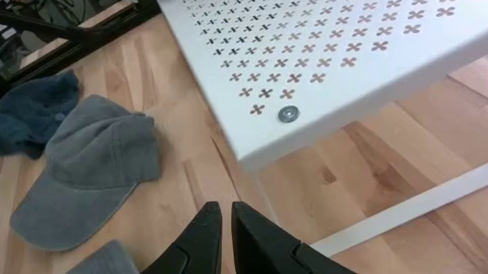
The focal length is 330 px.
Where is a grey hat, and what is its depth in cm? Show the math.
Position in the image: (100, 146)
Edges: (22, 236), (143, 115)
Span in the image = √((143 − 22)² + (236 − 115)²) = 171 px
Actual span ≈ 19.7 cm
Distance from the camera = focal length × actual span ÷ span in the image = 330 × 19.7 ÷ 171 = 38.0 cm
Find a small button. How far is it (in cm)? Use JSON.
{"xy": [288, 113], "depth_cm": 14.3}
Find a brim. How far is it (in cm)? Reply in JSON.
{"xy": [63, 212], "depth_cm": 37.1}
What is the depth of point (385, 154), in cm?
28.6
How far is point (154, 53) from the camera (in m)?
0.569
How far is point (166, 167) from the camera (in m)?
0.388
